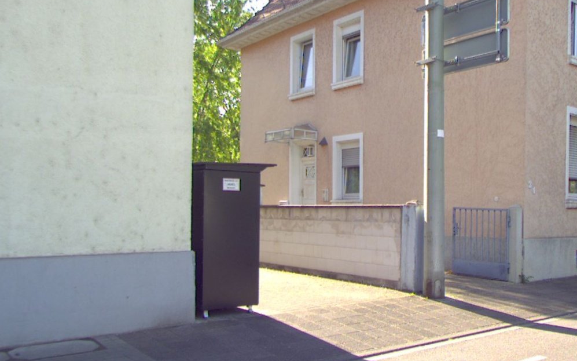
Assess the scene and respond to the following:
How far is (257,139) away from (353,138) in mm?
4960

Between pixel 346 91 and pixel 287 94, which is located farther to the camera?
pixel 287 94

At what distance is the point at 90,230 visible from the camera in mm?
6619

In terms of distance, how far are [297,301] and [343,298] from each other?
76 cm

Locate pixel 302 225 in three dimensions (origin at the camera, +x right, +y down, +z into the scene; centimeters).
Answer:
(32, 92, 1238)

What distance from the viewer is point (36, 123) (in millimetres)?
6356

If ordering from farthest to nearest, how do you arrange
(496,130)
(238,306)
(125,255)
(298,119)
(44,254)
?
(298,119), (496,130), (238,306), (125,255), (44,254)

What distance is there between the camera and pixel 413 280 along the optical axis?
969cm

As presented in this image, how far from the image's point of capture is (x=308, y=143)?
18528mm

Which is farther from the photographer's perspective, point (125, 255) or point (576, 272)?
point (576, 272)

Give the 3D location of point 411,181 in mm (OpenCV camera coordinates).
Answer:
(3140, 35, 14450)

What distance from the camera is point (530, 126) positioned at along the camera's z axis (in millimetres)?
11859

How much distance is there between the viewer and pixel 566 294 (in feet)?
33.3

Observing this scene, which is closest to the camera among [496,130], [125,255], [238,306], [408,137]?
[125,255]

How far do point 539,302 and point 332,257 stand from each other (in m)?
4.06

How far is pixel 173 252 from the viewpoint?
280 inches

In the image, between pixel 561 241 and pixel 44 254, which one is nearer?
pixel 44 254

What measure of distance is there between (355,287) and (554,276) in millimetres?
5172

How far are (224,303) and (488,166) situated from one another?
7.51 metres

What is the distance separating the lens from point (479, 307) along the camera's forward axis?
28.2 feet

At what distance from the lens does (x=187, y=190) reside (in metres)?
7.33

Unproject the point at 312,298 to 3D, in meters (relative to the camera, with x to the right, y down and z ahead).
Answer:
(0.39, 1.78, 8.92)

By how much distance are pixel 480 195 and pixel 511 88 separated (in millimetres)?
2348
